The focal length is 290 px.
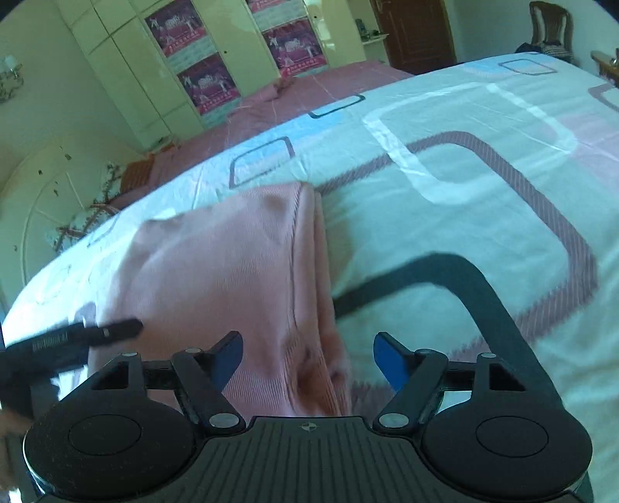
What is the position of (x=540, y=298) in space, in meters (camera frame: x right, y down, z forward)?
(0.158, 0.021, 0.150)

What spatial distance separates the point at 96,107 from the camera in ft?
4.956

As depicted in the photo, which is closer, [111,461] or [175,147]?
[111,461]

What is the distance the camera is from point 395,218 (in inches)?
9.71

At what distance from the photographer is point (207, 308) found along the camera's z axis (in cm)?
21.9

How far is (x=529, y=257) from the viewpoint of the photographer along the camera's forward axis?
0.561 ft

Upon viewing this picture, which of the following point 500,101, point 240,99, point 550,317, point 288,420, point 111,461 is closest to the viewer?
point 111,461

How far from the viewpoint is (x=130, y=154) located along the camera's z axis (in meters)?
1.859

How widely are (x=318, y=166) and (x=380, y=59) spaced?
2620mm

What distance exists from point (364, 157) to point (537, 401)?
314mm

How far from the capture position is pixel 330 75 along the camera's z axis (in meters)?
1.415

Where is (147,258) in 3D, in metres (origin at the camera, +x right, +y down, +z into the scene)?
(-0.185, -0.010, 0.294)

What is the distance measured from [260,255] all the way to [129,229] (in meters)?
0.374

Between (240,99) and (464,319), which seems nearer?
(464,319)

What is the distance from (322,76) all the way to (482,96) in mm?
1446

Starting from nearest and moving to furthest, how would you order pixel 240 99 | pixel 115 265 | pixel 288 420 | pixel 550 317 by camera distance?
pixel 288 420
pixel 550 317
pixel 115 265
pixel 240 99

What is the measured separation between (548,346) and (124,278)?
387 millimetres

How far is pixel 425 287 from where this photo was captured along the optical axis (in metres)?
0.195

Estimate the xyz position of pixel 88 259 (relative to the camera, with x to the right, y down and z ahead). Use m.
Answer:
(-0.462, -0.016, 0.473)

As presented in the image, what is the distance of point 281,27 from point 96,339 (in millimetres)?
2381

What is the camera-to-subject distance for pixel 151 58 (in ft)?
5.152

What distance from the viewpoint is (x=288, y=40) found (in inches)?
67.64

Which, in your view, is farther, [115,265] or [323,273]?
[115,265]
